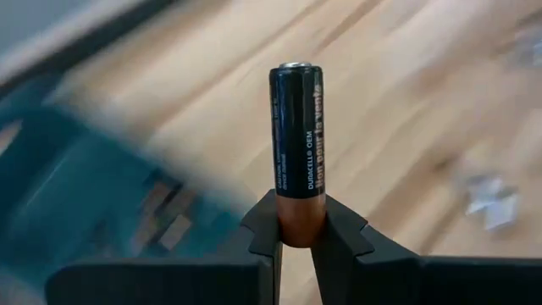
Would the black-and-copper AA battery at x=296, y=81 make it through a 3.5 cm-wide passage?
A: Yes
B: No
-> A
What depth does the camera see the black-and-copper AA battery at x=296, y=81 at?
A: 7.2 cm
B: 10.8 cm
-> A
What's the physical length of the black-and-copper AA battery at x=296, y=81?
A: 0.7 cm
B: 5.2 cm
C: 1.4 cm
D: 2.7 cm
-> B
